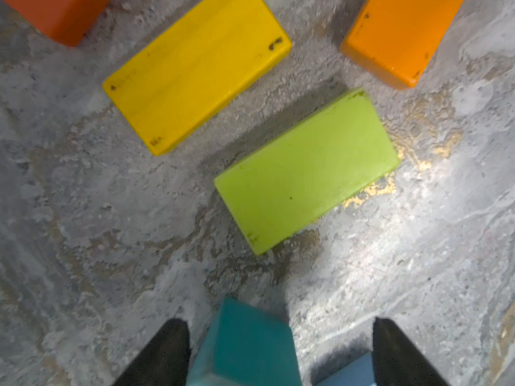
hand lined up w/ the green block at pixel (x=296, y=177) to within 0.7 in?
no

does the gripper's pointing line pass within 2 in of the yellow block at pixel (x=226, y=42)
no

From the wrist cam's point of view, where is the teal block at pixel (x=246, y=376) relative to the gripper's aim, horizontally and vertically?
0.4 in to the left, 0.4 in down

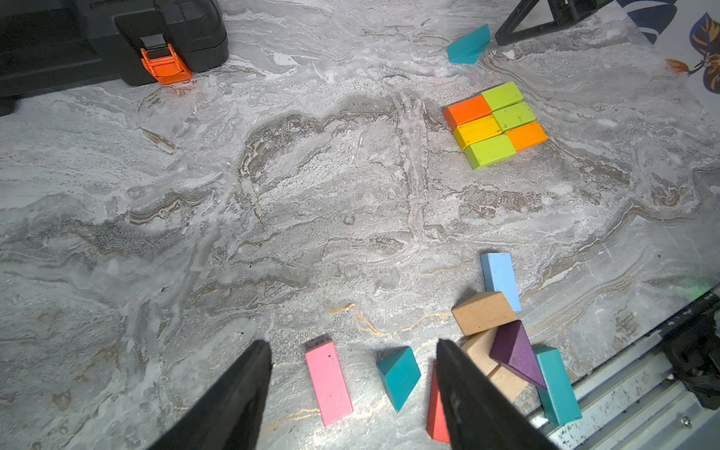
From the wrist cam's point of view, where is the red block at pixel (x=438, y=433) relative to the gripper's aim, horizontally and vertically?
3.1 in to the right, 7.7 in down

